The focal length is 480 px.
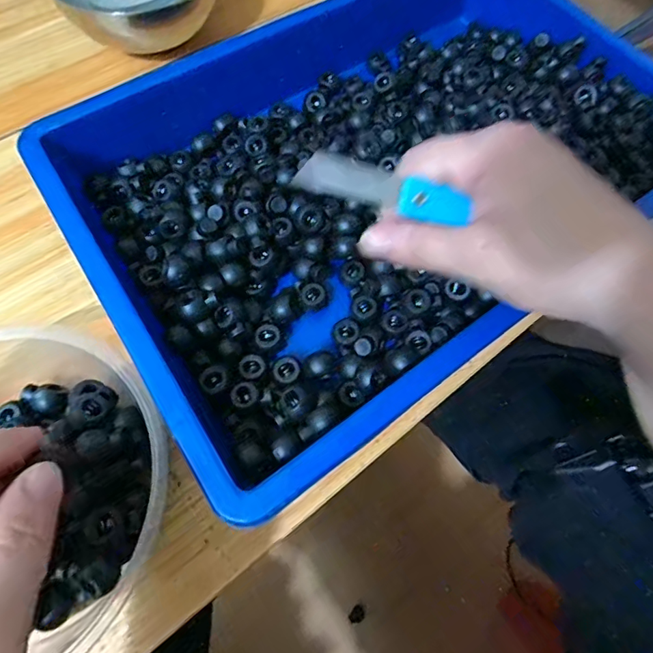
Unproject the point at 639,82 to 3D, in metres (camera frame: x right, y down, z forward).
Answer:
(0.210, -0.164, 0.296)

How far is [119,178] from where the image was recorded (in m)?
0.29

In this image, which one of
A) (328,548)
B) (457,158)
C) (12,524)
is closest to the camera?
(12,524)

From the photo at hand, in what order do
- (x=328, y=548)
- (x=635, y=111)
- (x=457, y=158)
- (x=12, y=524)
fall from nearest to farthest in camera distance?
(x=12, y=524) → (x=457, y=158) → (x=635, y=111) → (x=328, y=548)

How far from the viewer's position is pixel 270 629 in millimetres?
717

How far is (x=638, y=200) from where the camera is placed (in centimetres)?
29.2

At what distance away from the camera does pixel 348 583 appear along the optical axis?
74.9 cm

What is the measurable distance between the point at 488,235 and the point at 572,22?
0.26 meters

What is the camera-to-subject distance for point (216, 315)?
0.862 ft

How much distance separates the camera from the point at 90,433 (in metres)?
0.23

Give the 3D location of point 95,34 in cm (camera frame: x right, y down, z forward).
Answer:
(-17.0, -21.6, 33.0)

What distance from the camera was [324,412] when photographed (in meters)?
0.24

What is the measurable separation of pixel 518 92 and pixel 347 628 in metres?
0.72

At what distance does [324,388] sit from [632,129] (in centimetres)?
25.6

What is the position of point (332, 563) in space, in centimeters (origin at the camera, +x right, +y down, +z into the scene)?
(1.2, 34.0, 75.9)

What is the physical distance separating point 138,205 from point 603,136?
0.29 metres

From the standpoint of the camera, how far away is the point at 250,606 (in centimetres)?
72.0

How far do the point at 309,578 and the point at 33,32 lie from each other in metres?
0.74

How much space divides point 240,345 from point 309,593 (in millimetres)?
597

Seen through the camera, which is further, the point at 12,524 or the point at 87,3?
the point at 87,3

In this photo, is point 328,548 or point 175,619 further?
point 328,548

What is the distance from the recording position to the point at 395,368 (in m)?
0.25
